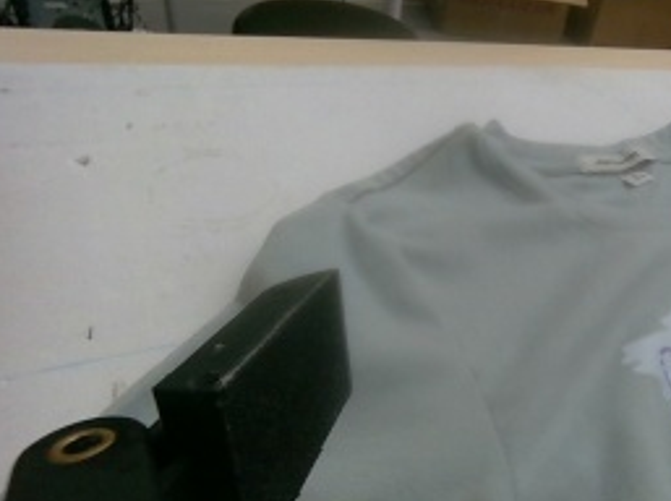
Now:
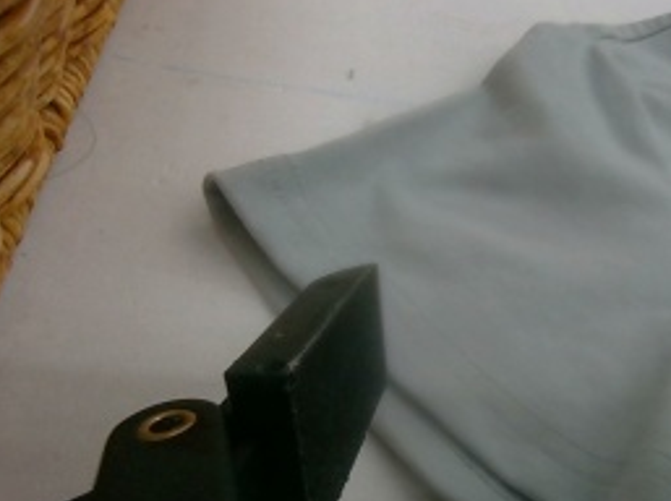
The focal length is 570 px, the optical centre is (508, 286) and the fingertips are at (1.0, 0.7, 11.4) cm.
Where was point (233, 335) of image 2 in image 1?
out of view
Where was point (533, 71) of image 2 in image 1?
[280, 277]
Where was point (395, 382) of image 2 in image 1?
out of view
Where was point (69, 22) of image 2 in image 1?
out of view
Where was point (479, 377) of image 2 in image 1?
out of view
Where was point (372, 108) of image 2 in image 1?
[119, 366]
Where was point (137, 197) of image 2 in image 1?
out of view
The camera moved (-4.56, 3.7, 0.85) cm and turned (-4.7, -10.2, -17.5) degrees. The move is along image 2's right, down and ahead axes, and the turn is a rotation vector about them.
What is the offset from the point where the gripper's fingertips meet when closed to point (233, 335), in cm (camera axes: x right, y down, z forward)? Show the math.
In image 1: out of view, so can't triangulate
Estimated depth ≈ 12.4 cm
Right of the camera = (x - centre x) × depth / focal length = (233 - 508) × 12.4 / 570 = -6.0 cm
Down from the camera = (y - centre y) × depth / focal length = (335 - 286) × 12.4 / 570 = 1.1 cm
From the fingertips = (right, down, depth) - fingertips = (-6.0, 1.1, 12.4) - (1.0, 0.7, 11.4) = (-7.0, 0.4, 1.0) cm
Would the fingertips close on that exact spot? no
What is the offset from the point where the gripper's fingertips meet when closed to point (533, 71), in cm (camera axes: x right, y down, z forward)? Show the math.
In image 1: (280, 277)
Lens distortion: small
With the camera's turn undone = (280, 277) rotated by (4.7, 10.2, 17.5) degrees = (407, 182)
Disparity in x = 407 - 533 = -126 px
Pixels from centre = 407 - 508 = -101 px
Depth = (focal length × move right - pixels from centre × move ahead) / disparity = (570 × (-4.56) - (-101) × 0.85) / (-126) = (-2599.2 - (-85.85)) / (-126) = -2513.35 / (-126) = 19.9 cm
Right of the camera = (x - centre x) × depth / focal length = (533 - 508) × 19.9 / 570 = 0.9 cm
Down from the camera = (y - centre y) × depth / focal length = (71 - 286) × 19.9 / 570 = -7.5 cm
From the fingertips = (right, down, depth) - fingertips = (0.9, -7.5, 19.9) - (1.0, 0.7, 11.4) = (-0.1, -8.2, 8.5) cm
Would the fingertips close on that exact spot? no
